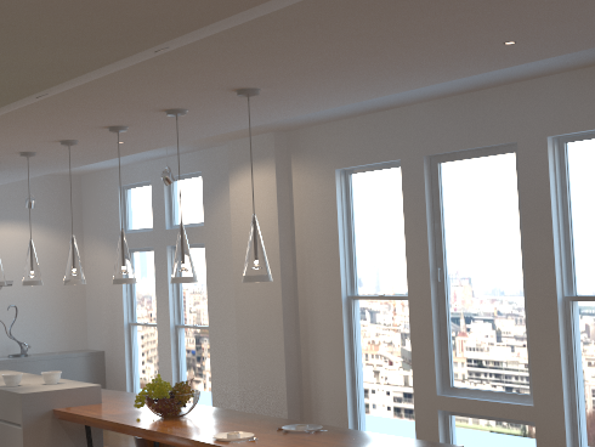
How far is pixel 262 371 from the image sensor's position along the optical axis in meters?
9.13

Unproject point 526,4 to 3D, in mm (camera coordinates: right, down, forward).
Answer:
(821, -794, 3996)

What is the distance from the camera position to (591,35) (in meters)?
4.68

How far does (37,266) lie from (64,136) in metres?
1.24

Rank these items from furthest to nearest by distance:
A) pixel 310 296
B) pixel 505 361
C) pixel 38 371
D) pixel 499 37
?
pixel 38 371
pixel 310 296
pixel 505 361
pixel 499 37

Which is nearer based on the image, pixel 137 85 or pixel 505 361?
pixel 137 85

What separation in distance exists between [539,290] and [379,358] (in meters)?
1.70

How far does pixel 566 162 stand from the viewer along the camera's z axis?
6907mm

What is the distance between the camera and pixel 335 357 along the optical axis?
8556 millimetres

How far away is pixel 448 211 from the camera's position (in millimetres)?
7667

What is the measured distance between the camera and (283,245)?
8935mm

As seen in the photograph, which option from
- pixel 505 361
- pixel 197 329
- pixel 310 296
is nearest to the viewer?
pixel 505 361

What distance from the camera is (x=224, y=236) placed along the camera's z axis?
979 cm

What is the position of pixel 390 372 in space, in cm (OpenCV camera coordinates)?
(68, 111, 818)

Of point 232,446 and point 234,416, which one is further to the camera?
point 234,416

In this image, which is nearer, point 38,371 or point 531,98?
point 531,98

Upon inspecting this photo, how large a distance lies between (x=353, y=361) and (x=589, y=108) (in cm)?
286

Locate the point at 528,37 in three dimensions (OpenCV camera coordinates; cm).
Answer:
(96, -78, 462)

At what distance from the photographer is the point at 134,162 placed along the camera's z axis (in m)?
10.9

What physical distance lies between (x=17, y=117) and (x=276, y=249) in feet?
11.0

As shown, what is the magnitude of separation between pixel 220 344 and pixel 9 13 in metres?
7.50

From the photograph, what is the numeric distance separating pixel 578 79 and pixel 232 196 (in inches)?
142

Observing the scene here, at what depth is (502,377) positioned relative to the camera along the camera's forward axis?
24.0 ft
